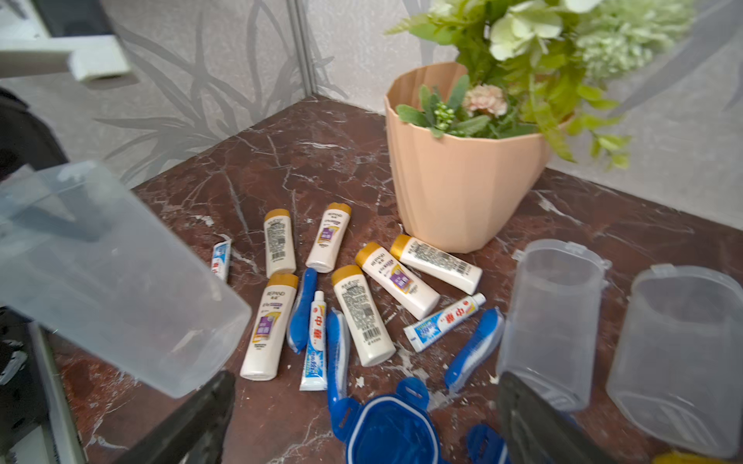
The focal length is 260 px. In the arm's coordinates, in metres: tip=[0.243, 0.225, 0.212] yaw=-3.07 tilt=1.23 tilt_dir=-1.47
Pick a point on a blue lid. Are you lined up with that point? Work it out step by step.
Blue lid: at (385, 430)
Where the gripper would land if it went straight down: (381, 455)
Error right in the picture ~ 0.005 m
Error up in the picture ~ 0.018 m
Picture right, in the arm's axes = (cos(yaw), sin(yaw)) = (cos(-3.07), sin(-3.07)) = (-0.997, -0.072)
Picture up, in the arm's axes = (-sin(yaw), cos(yaw)) = (0.072, -0.997)
Move = error right * picture right + error up * picture up = 0.005 * (-0.997, -0.072) + 0.018 * (0.072, -0.997) = (-0.004, -0.018) m
New position = tip + move = (0.243, 0.225) + (-0.004, -0.018) = (0.239, 0.207) m
Length of the move = sqrt((-0.004)**2 + (-0.018)**2) = 0.018 m
Lined up (within 0.02 m)? 0.018 < 0.02, so yes
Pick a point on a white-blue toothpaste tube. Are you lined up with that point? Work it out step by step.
White-blue toothpaste tube: at (315, 355)
Where the gripper would land if it went straight down: (381, 455)
Error right in the picture ~ -0.069 m
Error up in the picture ~ 0.081 m
Picture right, in the arm's axes = (cos(yaw), sin(yaw)) = (cos(-3.07), sin(-3.07)) = (-0.997, -0.072)
Picture up, in the arm's axes = (-sin(yaw), cos(yaw)) = (0.072, -0.997)
Move = error right * picture right + error up * picture up = -0.069 * (-0.997, -0.072) + 0.081 * (0.072, -0.997) = (0.075, -0.076) m
New position = tip + move = (0.243, 0.225) + (0.075, -0.076) = (0.318, 0.149) m
Length of the move = sqrt(0.075**2 + (-0.076)**2) = 0.107 m
Lined up (within 0.02 m)? 0.107 >= 0.02, so no
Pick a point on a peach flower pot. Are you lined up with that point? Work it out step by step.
Peach flower pot: at (463, 181)
Where the gripper would land if it went straight down: (381, 455)
Error right in the picture ~ 0.096 m
Error up in the picture ~ 0.194 m
Picture right, in the arm's axes = (cos(yaw), sin(yaw)) = (cos(-3.07), sin(-3.07)) = (-0.997, -0.072)
Picture up, in the arm's axes = (-sin(yaw), cos(yaw)) = (0.072, -0.997)
Move = error right * picture right + error up * picture up = 0.096 * (-0.997, -0.072) + 0.194 * (0.072, -0.997) = (-0.082, -0.200) m
New position = tip + move = (0.243, 0.225) + (-0.082, -0.200) = (0.161, 0.025) m
Length of the move = sqrt((-0.082)**2 + (-0.200)**2) = 0.216 m
Lined up (within 0.02 m)? 0.216 >= 0.02, so no
